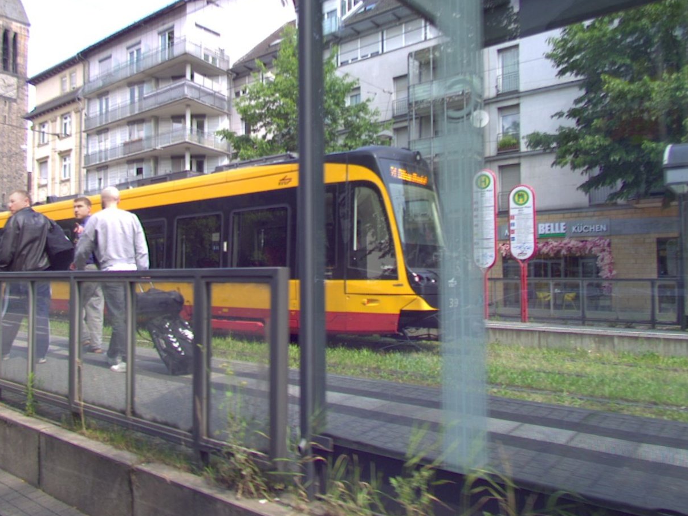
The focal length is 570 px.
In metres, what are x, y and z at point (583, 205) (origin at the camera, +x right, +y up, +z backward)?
(10.23, 2.23, -26.27)

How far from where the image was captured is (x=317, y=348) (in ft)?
32.1

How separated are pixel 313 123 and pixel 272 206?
7837 mm

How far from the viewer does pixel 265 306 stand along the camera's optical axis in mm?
10108

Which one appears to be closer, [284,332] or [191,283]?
[191,283]

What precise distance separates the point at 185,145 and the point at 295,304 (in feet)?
91.1

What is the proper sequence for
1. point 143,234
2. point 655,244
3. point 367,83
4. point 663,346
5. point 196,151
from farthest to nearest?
1. point 196,151
2. point 655,244
3. point 663,346
4. point 143,234
5. point 367,83

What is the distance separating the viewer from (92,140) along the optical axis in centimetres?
4215

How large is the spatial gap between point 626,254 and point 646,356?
17430 mm

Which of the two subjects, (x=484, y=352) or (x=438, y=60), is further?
(x=484, y=352)

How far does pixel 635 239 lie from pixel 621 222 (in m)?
0.85

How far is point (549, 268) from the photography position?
31.6 metres

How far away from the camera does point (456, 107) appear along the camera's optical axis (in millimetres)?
2057

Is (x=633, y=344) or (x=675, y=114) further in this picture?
(x=675, y=114)

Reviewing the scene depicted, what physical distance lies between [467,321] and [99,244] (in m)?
6.98

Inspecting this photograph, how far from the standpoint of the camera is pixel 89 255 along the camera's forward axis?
16.9 ft

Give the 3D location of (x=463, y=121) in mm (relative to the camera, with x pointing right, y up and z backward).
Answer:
(402, 459, -2034)

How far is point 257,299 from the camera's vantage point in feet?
33.5

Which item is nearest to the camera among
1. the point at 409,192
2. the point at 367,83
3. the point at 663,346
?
the point at 367,83

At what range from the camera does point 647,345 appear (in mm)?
9439

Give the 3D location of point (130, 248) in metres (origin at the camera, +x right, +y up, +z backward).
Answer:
(-2.05, 0.09, -5.22)

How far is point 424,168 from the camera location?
31.5 feet

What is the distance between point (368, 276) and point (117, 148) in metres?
36.3
